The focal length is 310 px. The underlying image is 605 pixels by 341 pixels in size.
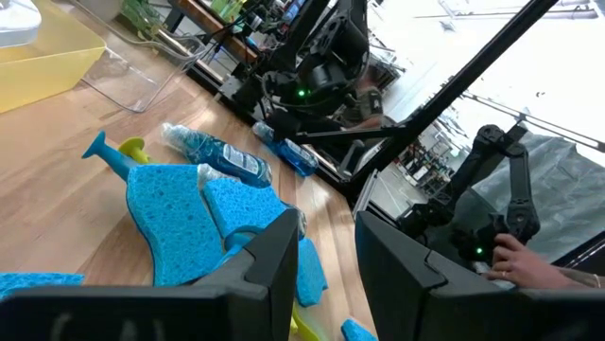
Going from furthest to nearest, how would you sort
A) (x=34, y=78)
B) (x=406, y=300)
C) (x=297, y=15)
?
(x=297, y=15)
(x=34, y=78)
(x=406, y=300)

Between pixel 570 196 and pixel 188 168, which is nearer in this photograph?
pixel 188 168

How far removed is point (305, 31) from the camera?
0.663m

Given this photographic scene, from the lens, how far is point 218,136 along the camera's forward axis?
61.5cm

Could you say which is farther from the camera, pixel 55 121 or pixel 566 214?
pixel 566 214

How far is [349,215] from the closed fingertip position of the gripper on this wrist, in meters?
0.713

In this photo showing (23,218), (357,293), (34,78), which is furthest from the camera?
(357,293)

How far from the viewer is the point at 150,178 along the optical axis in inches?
10.19

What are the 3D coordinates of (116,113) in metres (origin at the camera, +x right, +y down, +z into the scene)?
(-0.269, -0.085, 0.434)

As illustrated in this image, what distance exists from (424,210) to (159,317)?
940mm

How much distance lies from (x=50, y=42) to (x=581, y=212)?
7.382 feet

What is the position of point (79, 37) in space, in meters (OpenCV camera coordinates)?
(-0.302, -0.181, 0.405)

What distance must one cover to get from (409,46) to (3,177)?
16.674 feet

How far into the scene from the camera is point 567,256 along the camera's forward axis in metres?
1.596

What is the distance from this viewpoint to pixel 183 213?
0.272 metres

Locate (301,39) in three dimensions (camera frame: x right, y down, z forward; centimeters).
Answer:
(-0.8, -29.1, 66.6)

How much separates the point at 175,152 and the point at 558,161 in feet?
7.536

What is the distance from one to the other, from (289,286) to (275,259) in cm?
1.8

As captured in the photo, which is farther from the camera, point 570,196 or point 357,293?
point 570,196

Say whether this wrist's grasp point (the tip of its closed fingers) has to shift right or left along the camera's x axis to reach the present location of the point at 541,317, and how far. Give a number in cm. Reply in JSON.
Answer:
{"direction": "right", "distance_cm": 1.8}

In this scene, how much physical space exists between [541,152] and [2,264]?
2562 mm

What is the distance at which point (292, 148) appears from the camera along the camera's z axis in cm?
74.9

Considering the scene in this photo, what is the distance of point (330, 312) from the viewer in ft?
1.350

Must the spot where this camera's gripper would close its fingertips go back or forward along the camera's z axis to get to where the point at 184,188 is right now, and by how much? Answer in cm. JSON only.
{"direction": "forward", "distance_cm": 17.4}

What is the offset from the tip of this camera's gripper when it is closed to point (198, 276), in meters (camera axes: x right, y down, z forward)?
(-0.101, 0.069, 0.150)

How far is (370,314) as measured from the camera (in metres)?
0.485

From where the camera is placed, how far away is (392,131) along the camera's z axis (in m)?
0.805
